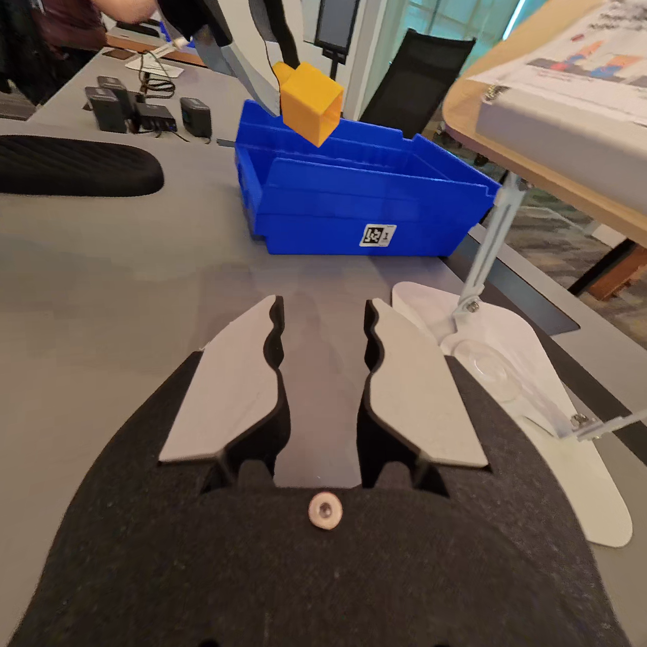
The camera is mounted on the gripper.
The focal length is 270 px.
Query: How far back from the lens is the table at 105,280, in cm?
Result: It's about 23.3 centimetres away.
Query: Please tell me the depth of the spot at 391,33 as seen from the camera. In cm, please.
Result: Its depth is about 390.4 centimetres.
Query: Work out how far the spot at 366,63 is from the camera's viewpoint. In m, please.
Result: Around 3.961 metres.
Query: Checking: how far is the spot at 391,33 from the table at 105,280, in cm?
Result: Close to 564.8 centimetres.
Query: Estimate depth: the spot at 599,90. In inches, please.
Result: I'd estimate 5.4 inches.
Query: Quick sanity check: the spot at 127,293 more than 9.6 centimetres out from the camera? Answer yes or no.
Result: Yes.
